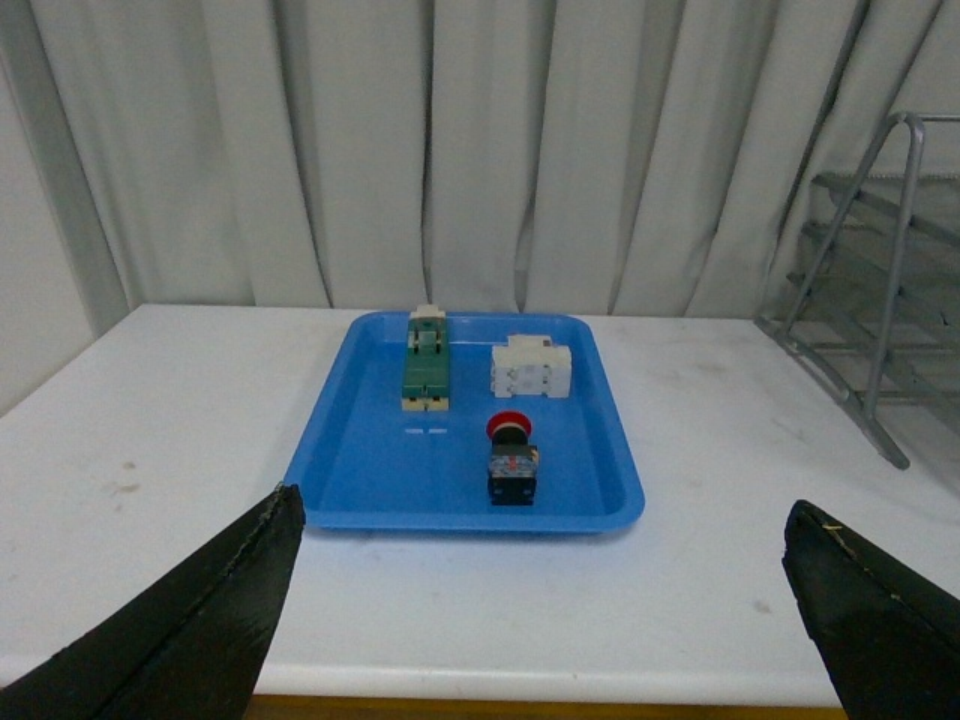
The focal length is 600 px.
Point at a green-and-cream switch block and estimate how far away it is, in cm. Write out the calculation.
Location: (428, 362)
Edge pixels: (405, 360), (449, 360)
Apparent span = 449 - 405 = 44 px
Actual span ≈ 4.2 cm
Depth = focal length × actual span / apparent span = 600 × 4.2 / 44 = 57.3 cm
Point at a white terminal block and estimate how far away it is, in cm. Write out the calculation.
Location: (533, 368)
Edge pixels: (492, 366), (570, 366)
Apparent span = 570 - 492 = 78 px
Actual span ≈ 7.5 cm
Depth = focal length × actual span / apparent span = 600 × 7.5 / 78 = 57.7 cm
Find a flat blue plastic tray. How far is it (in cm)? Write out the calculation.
Location: (377, 452)
Edge pixels: (309, 420), (621, 425)
Apparent span = √((621 - 309)² + (425 - 420)²) = 312 px
Actual span ≈ 25.8 cm
Depth = focal length × actual span / apparent span = 600 × 25.8 / 312 = 49.6 cm
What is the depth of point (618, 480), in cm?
44.6
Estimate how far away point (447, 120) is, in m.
0.599
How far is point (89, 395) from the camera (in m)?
0.579
